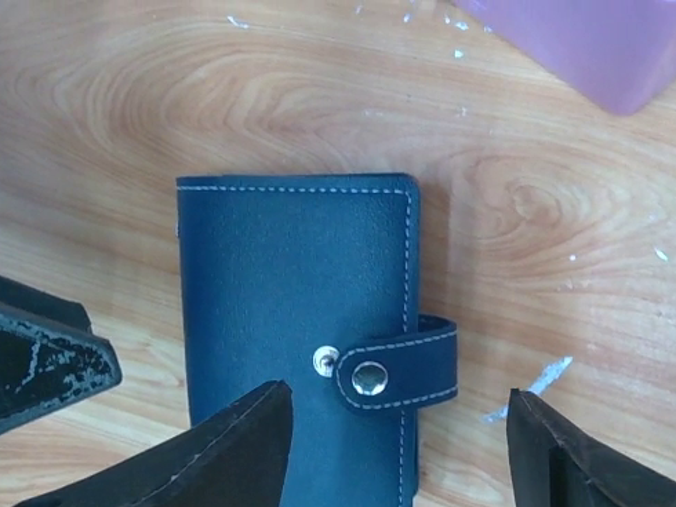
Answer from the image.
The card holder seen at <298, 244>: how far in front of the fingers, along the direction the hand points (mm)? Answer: Approximately 45mm.
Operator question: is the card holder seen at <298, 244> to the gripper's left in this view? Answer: Yes.
